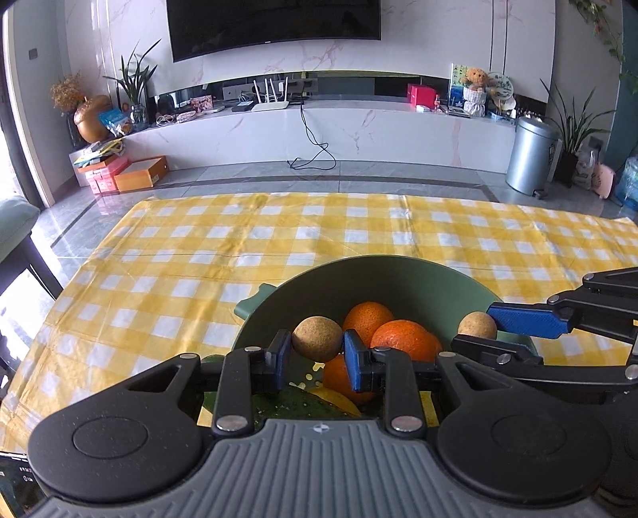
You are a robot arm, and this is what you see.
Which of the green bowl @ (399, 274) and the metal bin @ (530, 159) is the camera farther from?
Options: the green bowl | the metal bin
the metal bin

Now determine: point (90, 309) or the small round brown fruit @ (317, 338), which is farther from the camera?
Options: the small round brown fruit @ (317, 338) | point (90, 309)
point (90, 309)

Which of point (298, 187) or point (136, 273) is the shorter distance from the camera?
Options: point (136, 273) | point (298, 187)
point (136, 273)

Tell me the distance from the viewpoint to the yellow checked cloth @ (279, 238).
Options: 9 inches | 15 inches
15 inches

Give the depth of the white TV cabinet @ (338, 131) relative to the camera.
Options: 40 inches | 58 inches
58 inches

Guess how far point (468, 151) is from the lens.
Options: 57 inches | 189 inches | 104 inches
57 inches

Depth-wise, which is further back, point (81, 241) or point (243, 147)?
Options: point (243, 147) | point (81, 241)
point (243, 147)

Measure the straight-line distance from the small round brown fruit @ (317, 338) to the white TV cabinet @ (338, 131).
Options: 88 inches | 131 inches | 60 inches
60 inches

